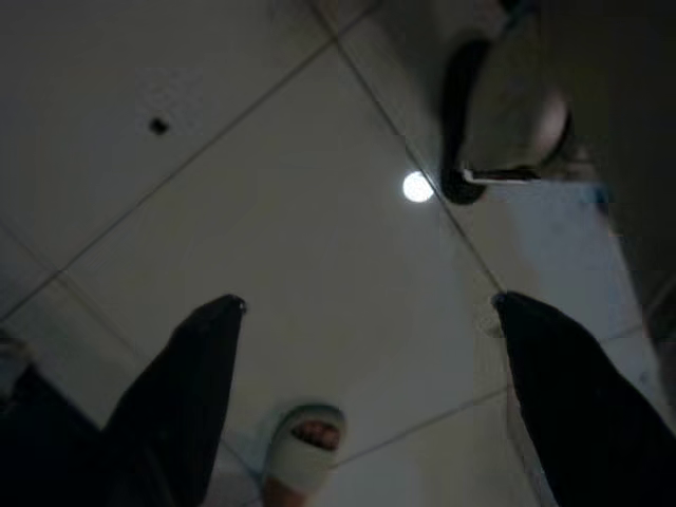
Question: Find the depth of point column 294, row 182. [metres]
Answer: 0.624 metres.

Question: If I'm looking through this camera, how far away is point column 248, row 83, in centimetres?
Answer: 57.5 centimetres.

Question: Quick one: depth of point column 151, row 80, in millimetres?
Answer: 579 millimetres.

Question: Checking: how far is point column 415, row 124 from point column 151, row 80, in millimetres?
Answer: 362 millimetres.

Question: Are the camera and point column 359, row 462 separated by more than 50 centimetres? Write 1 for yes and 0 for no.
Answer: 1

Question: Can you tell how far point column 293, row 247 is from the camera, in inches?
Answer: 26.0 inches.

